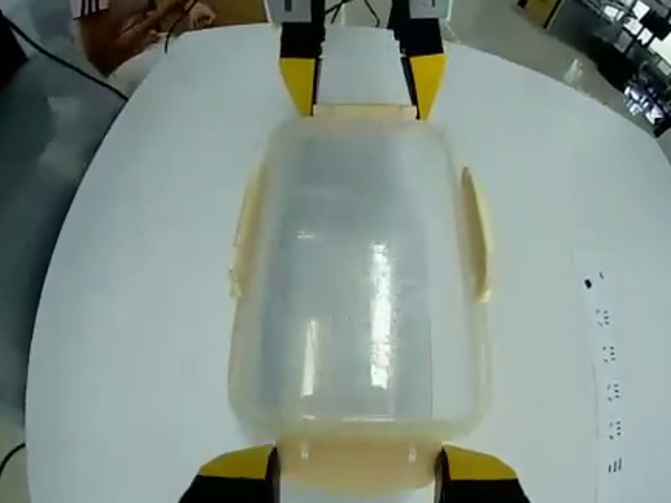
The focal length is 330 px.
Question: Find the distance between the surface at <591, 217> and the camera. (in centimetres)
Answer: 33.2 cm

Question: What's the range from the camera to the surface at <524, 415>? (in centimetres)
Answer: 21.7 cm

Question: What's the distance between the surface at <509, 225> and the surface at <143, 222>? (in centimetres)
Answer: 36.6 cm

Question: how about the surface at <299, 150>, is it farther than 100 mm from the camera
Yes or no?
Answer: yes

